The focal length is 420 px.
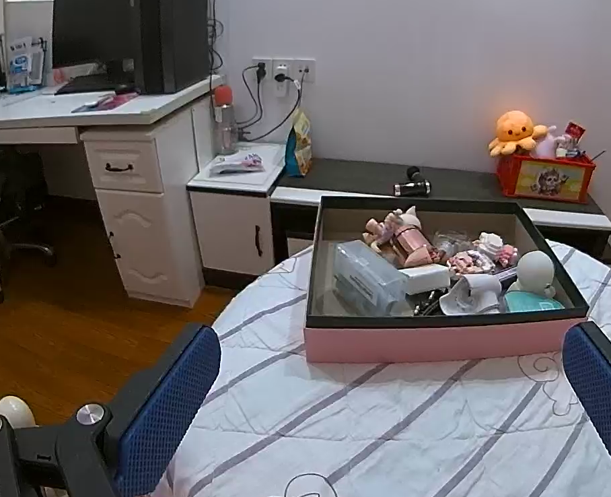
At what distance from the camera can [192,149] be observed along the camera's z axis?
1392 millimetres

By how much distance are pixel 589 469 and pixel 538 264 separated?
0.227m

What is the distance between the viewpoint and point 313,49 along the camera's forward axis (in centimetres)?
140.5

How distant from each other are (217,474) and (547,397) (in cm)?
29.7

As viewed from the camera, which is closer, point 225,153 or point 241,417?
point 241,417

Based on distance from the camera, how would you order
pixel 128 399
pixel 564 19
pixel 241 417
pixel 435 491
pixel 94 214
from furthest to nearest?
pixel 94 214 → pixel 564 19 → pixel 241 417 → pixel 435 491 → pixel 128 399

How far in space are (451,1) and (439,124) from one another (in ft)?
1.546

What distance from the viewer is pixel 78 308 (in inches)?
58.43

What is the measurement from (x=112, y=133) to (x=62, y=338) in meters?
0.773

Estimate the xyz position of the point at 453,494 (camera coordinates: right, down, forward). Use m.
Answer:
(0.100, 0.191, 0.261)

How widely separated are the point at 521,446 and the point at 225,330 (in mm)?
307

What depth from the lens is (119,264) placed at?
1461 millimetres

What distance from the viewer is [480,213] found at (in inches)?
21.19

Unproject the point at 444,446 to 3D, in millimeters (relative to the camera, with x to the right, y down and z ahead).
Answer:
(105, 165, 299)

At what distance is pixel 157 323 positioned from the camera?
1.444m

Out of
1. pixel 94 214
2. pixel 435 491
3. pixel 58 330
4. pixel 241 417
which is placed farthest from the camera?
pixel 94 214

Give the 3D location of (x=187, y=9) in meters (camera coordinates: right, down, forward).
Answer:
(-0.442, -0.788, 1.212)

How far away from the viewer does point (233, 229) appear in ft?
4.725

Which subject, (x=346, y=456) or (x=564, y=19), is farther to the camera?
(x=564, y=19)

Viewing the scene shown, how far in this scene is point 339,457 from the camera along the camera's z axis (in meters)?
0.301

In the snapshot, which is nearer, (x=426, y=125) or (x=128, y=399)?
(x=128, y=399)

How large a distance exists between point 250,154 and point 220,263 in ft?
1.377

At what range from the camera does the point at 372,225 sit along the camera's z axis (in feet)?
1.736
